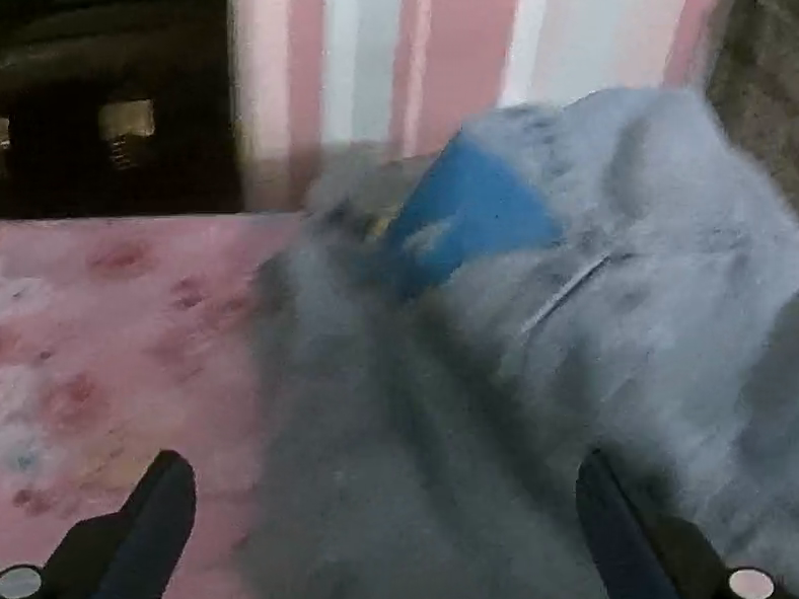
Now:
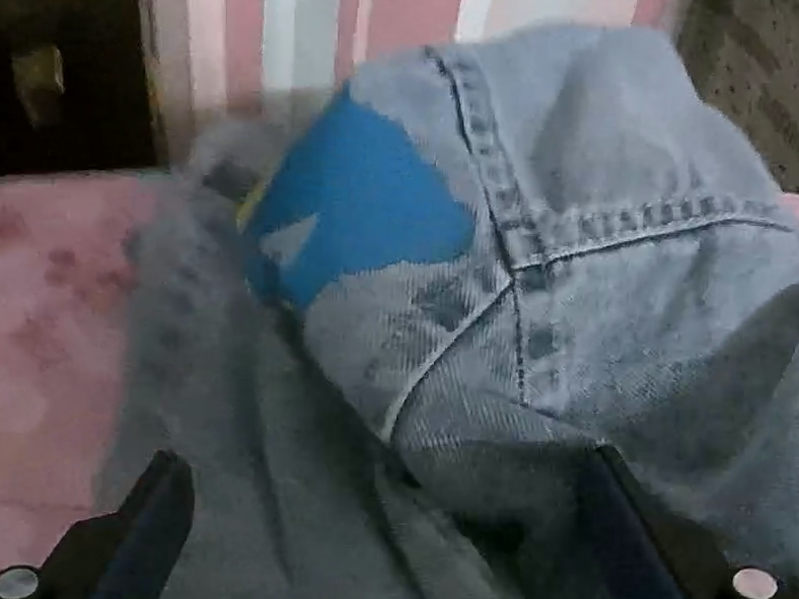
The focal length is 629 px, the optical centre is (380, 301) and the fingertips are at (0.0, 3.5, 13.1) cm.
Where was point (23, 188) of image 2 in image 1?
[141, 225]
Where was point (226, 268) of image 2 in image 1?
[356, 287]
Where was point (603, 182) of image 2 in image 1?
[654, 211]
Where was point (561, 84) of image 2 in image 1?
[619, 137]
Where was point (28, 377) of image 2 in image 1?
[167, 386]
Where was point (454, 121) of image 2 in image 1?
[548, 161]
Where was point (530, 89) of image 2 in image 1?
[599, 140]
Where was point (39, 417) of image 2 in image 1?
[181, 419]
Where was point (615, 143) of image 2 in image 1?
[662, 183]
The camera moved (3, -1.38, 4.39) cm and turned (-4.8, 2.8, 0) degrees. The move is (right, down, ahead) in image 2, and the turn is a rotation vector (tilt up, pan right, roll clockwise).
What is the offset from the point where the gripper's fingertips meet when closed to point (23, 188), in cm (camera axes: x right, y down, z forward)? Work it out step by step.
Same point in image 1: (141, 225)
Lens distortion: too large to triangulate
Estimated depth ~ 28.6 cm
Right of the camera ~ -18.6 cm
Down from the camera ~ -5.9 cm
From the fingertips = (right, down, depth) - fingertips = (-18.6, -5.9, 28.6) - (0.0, 3.5, 13.1) = (-18.6, -9.4, 15.5) cm
Between the fingers? no
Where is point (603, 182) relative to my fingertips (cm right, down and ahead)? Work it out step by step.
Same point in image 1: (654, 211)
Lens distortion: too large to triangulate
Estimated depth ~ 13.6 cm
Right of the camera ~ 5.1 cm
Down from the camera ~ -2.7 cm
From the fingertips = (right, down, depth) - fingertips = (5.1, -2.7, 13.6) - (0.0, 3.5, 13.1) = (5.1, -6.2, 0.5) cm
Between the fingers? no
